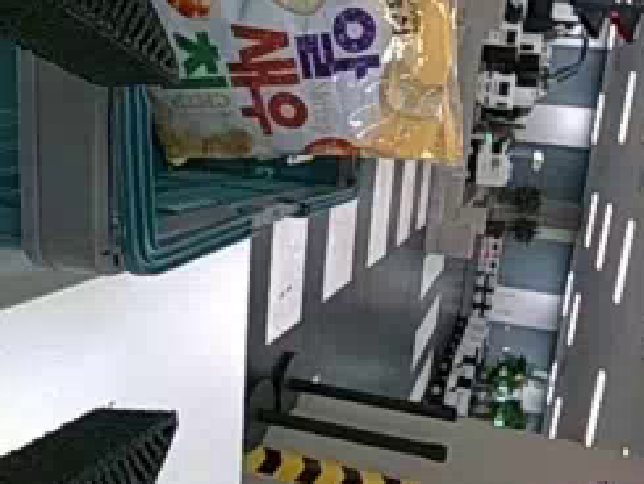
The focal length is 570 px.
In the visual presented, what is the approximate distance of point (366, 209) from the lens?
12.970ft

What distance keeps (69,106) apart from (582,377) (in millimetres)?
10795

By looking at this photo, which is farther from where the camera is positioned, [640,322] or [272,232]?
[640,322]

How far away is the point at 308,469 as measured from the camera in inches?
99.91

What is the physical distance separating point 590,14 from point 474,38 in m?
1.652

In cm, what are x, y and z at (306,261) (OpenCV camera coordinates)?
(-7.0, 10.3, 300.7)

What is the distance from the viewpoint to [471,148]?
8.740 m

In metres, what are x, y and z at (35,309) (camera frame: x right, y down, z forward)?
(-0.184, 0.044, 0.392)

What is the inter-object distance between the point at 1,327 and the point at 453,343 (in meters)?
11.065

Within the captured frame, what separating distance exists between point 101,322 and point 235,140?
17.1 cm

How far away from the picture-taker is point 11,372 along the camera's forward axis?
1.249ft

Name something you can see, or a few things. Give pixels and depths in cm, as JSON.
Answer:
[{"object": "yellow bag", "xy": [293, 53], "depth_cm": 37.6}]

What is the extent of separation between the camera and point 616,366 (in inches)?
288.42

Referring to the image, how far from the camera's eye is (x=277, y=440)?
8.889ft

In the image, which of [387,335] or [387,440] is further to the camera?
[387,335]

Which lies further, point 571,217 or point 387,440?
point 571,217

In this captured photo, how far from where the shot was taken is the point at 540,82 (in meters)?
9.215

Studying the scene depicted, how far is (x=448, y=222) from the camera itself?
6805 millimetres
